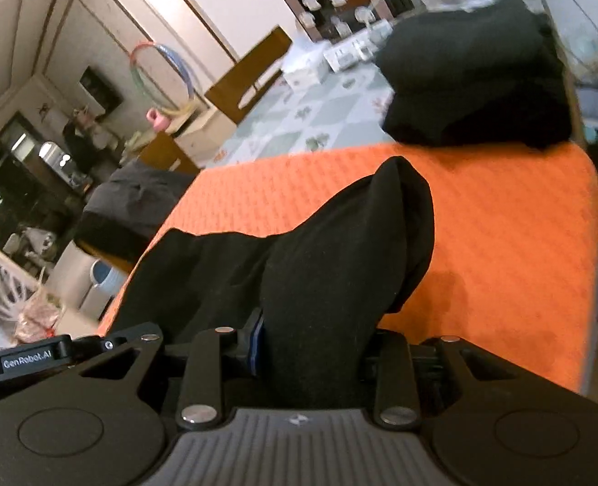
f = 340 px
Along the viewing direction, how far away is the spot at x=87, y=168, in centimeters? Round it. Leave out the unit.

446

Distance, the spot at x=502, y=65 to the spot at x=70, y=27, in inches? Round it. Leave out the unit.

194

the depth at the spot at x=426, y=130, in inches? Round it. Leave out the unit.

16

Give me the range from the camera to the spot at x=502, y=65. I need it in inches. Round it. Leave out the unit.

12

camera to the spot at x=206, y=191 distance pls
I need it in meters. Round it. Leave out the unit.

0.73

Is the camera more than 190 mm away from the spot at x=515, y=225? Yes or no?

yes

